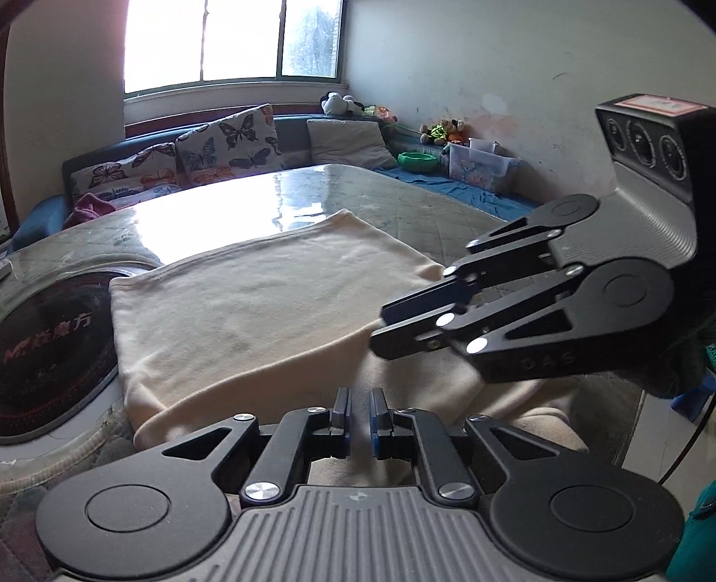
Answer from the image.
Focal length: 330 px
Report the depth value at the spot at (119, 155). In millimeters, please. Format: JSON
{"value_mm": 1291}

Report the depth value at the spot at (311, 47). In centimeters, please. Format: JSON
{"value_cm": 236.7}

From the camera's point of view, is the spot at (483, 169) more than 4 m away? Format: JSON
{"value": false}

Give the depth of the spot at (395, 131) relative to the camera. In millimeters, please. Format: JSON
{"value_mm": 2333}

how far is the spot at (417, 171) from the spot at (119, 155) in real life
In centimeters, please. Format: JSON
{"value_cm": 185.1}

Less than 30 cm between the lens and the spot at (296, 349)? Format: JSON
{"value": true}

